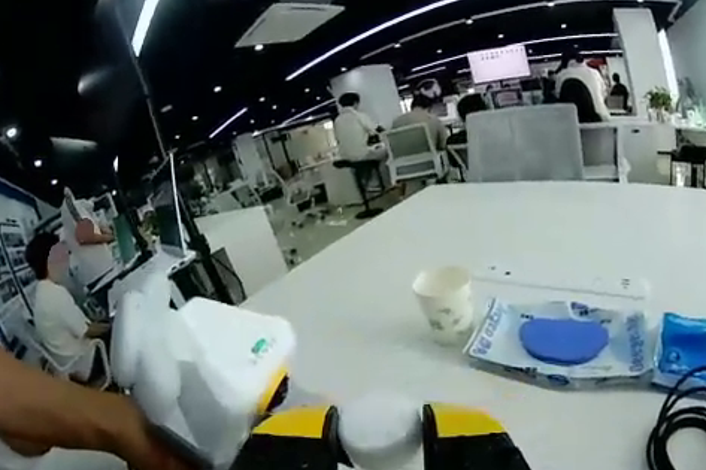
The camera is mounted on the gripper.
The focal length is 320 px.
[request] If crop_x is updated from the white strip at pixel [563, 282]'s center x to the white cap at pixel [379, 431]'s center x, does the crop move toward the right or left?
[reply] left
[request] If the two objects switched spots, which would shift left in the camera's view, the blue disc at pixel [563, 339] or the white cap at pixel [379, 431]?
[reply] the blue disc
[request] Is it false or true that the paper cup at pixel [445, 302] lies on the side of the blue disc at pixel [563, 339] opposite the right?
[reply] true
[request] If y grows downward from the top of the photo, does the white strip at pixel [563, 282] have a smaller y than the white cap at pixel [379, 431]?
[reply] yes
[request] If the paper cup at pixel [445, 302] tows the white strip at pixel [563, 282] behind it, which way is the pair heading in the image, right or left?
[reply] left
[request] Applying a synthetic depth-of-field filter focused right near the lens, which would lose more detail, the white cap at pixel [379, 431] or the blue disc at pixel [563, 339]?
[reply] the blue disc
